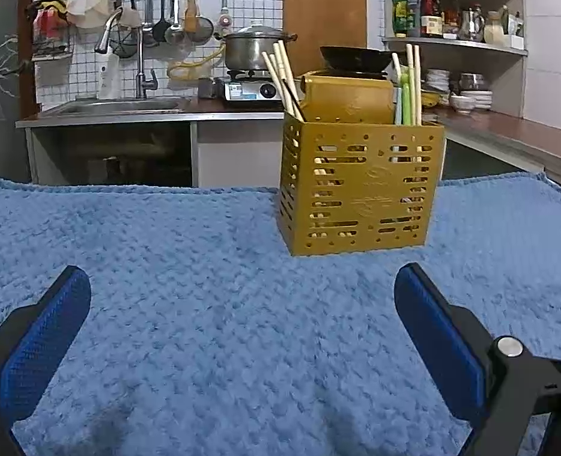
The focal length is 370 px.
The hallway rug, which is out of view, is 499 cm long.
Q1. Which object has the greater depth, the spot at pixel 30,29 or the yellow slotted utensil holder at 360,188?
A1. The spot at pixel 30,29

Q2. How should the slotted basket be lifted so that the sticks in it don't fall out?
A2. Keep it upright and level

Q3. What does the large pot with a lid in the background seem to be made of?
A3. Shiny metal

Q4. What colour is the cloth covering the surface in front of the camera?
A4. The cloth is blue.

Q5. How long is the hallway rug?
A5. The hallway rug is 499 cm long.

